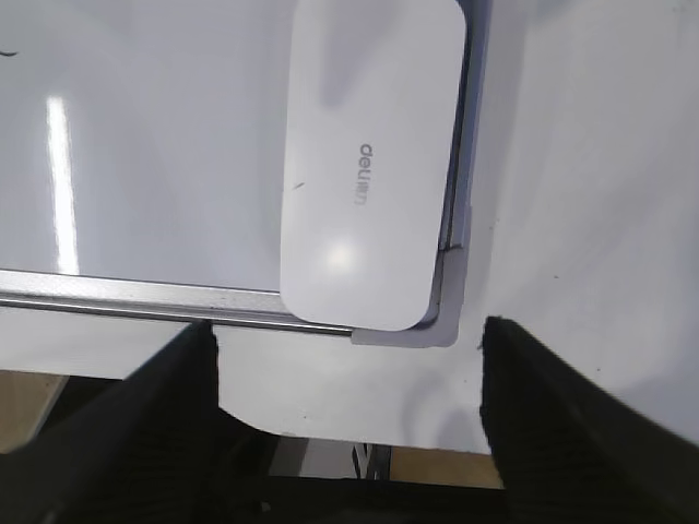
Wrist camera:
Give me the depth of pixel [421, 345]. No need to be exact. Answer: Approximately 10 in.
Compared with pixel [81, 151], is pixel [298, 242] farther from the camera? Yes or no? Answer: no
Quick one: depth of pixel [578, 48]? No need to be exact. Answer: It's 9 in away.
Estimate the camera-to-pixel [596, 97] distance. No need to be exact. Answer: That's 9 in.
